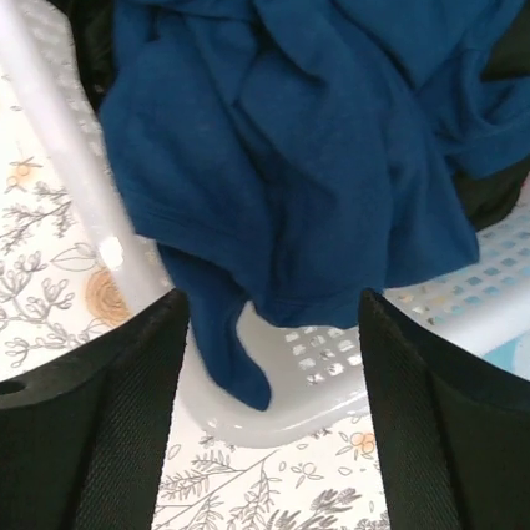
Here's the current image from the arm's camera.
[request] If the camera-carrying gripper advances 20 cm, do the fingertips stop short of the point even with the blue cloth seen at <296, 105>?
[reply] no
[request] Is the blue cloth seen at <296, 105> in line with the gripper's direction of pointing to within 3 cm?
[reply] yes
